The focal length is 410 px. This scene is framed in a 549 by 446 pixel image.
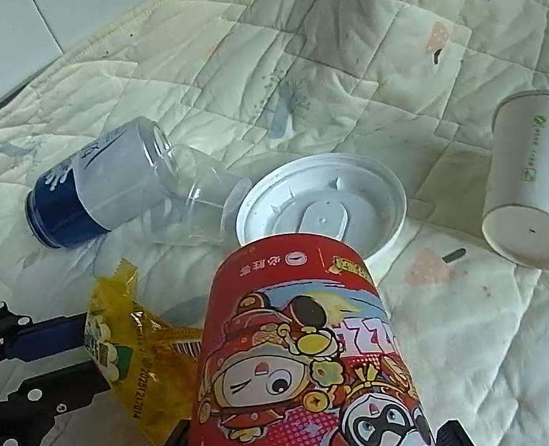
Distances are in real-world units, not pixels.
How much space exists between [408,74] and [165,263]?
21.0 cm

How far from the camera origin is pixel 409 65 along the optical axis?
0.259 metres

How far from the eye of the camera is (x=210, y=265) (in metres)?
0.242

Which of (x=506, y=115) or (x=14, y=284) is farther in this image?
(x=14, y=284)

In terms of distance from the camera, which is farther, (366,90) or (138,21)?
(138,21)

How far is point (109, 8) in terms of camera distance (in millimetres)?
310

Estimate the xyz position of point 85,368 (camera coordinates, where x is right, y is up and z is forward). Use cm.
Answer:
(-8.6, -6.0, 15.9)

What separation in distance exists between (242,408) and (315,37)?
0.269 m

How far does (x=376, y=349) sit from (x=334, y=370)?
0.049 ft

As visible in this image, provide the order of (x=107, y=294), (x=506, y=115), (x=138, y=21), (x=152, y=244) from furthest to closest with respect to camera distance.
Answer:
1. (x=138, y=21)
2. (x=152, y=244)
3. (x=506, y=115)
4. (x=107, y=294)

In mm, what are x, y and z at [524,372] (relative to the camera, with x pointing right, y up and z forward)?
(114, -62, 149)

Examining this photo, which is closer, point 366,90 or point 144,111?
point 366,90

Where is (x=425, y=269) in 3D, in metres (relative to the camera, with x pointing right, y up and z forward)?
(0.078, -0.022, 0.199)

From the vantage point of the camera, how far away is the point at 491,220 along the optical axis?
0.579ft

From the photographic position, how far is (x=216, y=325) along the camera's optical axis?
0.110 metres

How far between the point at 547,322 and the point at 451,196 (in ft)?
0.314

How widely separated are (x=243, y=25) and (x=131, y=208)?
173mm

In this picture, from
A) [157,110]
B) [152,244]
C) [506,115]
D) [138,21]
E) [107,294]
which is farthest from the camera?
[157,110]

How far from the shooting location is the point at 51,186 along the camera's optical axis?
260 mm

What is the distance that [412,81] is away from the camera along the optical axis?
268mm

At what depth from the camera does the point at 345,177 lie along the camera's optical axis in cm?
25.1

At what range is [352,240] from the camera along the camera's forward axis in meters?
0.222

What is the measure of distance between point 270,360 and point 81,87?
33.0 centimetres
